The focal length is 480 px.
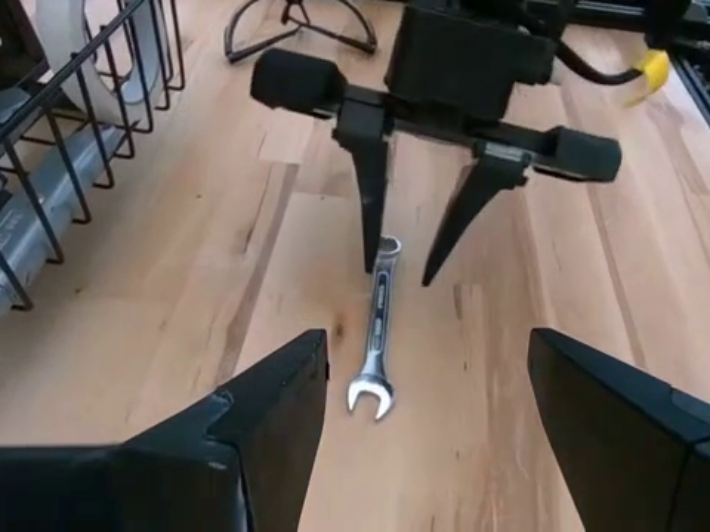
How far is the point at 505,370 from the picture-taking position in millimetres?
260

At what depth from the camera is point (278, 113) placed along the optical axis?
0.41 meters

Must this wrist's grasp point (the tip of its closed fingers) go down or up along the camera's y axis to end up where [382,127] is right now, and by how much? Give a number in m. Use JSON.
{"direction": "up", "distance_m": 0.087}

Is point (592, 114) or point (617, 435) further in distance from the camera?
point (592, 114)

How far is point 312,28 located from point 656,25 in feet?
1.33

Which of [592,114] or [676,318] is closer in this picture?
[676,318]

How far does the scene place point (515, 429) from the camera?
0.781 feet

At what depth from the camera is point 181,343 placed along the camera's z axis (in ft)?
0.87

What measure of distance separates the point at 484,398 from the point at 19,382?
235 millimetres

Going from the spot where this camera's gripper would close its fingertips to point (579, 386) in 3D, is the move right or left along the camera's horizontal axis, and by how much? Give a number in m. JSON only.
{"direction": "right", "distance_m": 0.021}

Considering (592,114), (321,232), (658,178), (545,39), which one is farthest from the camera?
(592,114)

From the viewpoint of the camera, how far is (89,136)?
300mm

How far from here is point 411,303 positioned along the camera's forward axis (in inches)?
11.29

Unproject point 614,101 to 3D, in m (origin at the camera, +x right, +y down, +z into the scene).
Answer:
(0.254, -0.161, 0.450)

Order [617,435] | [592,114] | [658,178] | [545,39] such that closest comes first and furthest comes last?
[617,435]
[545,39]
[658,178]
[592,114]

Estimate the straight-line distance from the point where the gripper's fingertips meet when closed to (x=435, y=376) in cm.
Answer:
15.5

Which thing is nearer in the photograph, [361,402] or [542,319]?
[361,402]

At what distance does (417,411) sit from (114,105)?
0.847 feet

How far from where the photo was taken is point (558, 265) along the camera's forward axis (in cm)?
31.2

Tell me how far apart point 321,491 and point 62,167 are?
0.740 feet

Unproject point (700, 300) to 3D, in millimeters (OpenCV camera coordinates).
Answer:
(226, 23, 296)

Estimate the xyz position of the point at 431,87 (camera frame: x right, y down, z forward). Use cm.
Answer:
(3.0, -6.9, 18.5)

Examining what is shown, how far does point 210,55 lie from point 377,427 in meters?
0.39

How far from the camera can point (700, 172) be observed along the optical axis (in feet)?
1.25

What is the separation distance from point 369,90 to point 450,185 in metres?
0.14

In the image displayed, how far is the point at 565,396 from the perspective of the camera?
0.09 m

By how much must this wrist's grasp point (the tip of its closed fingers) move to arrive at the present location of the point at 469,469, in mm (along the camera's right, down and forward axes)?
(37, 78, 117)
